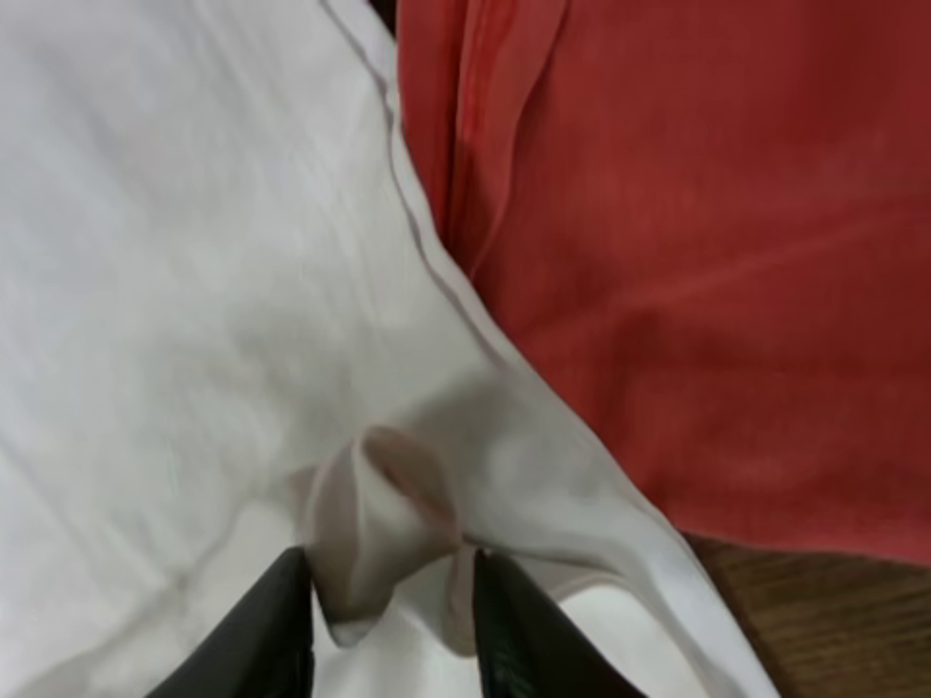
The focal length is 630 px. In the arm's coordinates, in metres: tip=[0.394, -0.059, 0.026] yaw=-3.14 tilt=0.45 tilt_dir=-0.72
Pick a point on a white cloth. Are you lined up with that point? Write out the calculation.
White cloth: at (130, 291)
Going straight down, the gripper lands at: (453, 515)
Error right in the image ≈ -0.088 m
Error up in the image ≈ 0.039 m
Image right, in the arm's axes = (cos(yaw), sin(yaw)) = (cos(-3.14), sin(-3.14)) = (-1.000, -0.002)
Image up, in the arm's axes = (-sin(yaw), cos(yaw)) = (0.002, -1.000)
Move = error right × image right + error up × image up = -0.088 × (-1.000, -0.002) + 0.039 × (0.002, -1.000) = (0.088, -0.039) m
Target = tip + move = (0.394, -0.059) + (0.088, -0.039) = (0.482, -0.098) m
Distance to move = √(0.088² + (-0.039)²) = 0.096 m
Lined up (within 0.02 m)? 0.096 ≥ 0.02, so no
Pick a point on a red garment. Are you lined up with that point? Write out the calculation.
Red garment: at (738, 229)
Going straight down, the gripper lands at: (453, 515)
Error right in the image ≈ 0.045 m
Error up in the image ≈ 0.052 m
Image right, in the arm's axes = (cos(yaw), sin(yaw)) = (cos(-3.14), sin(-3.14)) = (-1.000, -0.002)
Image up, in the arm's axes = (-sin(yaw), cos(yaw)) = (0.002, -1.000)
Move = error right × image right + error up × image up = 0.045 × (-1.000, -0.002) + 0.052 × (0.002, -1.000) = (-0.045, -0.052) m
Target = tip + move = (0.394, -0.059) + (-0.045, -0.052) = (0.349, -0.111) m
Distance to move = √((-0.045)² + (-0.052)²) = 0.069 m
Lined up (within 0.02 m)? 0.069 ≥ 0.02, so no
